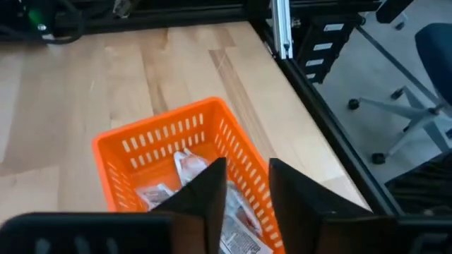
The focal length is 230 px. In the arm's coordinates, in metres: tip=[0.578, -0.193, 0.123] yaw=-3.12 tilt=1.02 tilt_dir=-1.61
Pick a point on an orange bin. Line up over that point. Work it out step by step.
Orange bin: pixel (151, 130)
Where the gripper would land: (225, 233)
Error right in the picture ≈ -0.070 m
Error up in the picture ≈ 0.068 m
Picture right, in the arm's axes = (cos(yaw), sin(yaw)) = (cos(-3.12), sin(-3.12)) = (-1.000, -0.022)
Picture up, in the arm's axes = (-sin(yaw), cos(yaw)) = (0.022, -1.000)
Move = error right * picture right + error up * picture up = -0.070 * (-1.000, -0.022) + 0.068 * (0.022, -1.000) = (0.071, -0.066) m
Target = tip + move = (0.578, -0.193) + (0.071, -0.066) = (0.649, -0.259) m
Length of the move = sqrt(0.071^2 + (-0.066)^2) = 0.097 m
Lined up before moving (within 0.02 m)? 0.097 >= 0.02, so no
